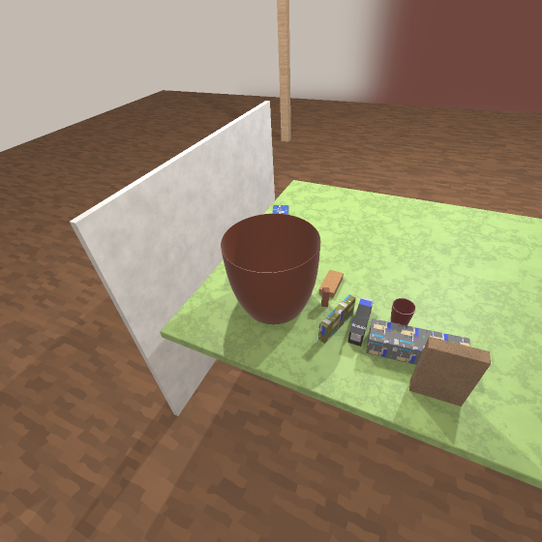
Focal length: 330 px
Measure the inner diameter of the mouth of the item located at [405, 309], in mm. 54 millimetres.
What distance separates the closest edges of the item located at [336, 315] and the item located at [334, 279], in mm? 58 millimetres.
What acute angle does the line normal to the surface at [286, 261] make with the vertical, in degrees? 76°.
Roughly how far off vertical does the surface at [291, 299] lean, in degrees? 7°.
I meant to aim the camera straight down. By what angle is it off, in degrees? 49°.
